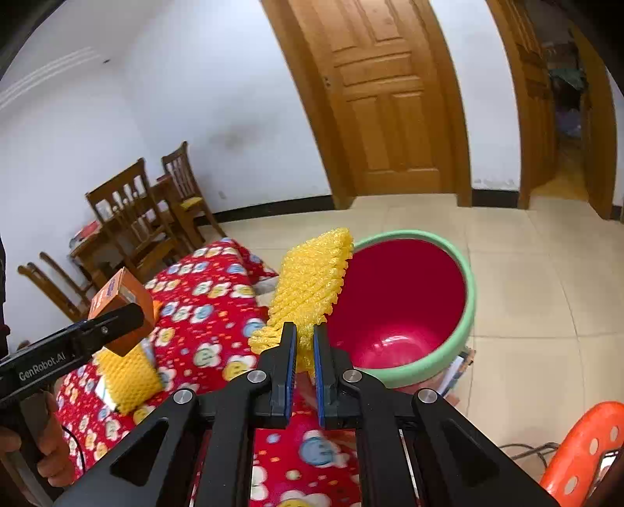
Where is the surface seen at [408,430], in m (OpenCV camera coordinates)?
(0.031, 0.050, 0.056)

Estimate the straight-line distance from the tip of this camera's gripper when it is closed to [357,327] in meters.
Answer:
0.36

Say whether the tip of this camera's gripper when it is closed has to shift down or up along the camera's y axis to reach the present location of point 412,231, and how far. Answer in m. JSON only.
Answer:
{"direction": "up", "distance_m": 0.092}

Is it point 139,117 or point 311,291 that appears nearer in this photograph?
point 311,291

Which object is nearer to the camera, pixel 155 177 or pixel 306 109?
pixel 306 109

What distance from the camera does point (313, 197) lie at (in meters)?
1.79

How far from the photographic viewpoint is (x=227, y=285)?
0.36 meters

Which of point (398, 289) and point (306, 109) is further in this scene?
point (306, 109)

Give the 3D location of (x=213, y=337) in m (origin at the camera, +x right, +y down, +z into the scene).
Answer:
(-0.117, 0.089, 0.279)

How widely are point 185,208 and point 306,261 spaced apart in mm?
1746

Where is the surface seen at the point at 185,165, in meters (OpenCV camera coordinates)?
(-0.946, -0.788, 1.589)

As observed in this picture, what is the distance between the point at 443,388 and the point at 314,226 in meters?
1.43

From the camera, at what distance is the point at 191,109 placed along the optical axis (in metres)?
1.62

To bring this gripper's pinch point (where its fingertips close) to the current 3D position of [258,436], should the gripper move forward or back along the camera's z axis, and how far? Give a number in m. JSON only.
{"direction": "forward", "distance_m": 0.033}

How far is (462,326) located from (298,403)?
0.18 meters

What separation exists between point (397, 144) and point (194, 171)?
1881 millimetres

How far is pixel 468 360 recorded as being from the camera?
1.276 ft

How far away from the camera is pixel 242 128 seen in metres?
1.61

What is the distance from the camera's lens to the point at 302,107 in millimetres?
1333

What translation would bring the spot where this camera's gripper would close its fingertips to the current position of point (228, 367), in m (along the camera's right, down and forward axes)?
(-0.086, 0.073, 0.107)

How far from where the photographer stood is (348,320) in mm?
444

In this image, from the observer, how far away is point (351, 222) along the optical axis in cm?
156.1

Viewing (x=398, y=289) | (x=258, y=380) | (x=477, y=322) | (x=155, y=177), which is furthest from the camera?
(x=155, y=177)

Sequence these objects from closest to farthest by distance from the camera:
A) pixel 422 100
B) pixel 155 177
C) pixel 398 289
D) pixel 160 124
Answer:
pixel 398 289
pixel 422 100
pixel 160 124
pixel 155 177

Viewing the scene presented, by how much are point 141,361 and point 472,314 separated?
1.279 ft

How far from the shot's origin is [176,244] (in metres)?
1.37

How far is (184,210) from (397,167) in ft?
5.16
